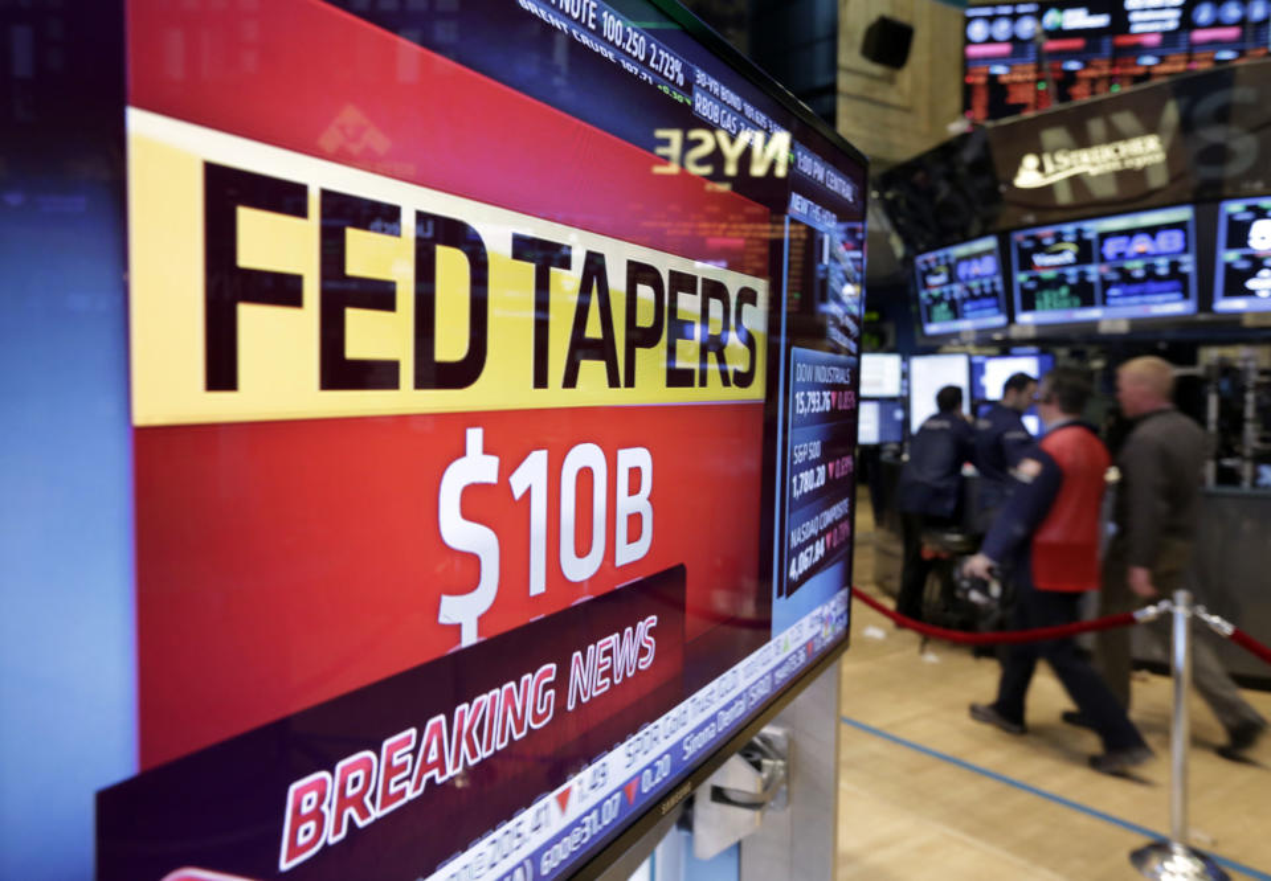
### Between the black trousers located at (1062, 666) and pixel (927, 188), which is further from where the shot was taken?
pixel (927, 188)

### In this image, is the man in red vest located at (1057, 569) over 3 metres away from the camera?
Yes.

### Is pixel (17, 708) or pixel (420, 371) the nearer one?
pixel (17, 708)

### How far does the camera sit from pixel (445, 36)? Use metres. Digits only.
1.91

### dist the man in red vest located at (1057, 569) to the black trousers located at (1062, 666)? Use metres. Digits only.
0.39

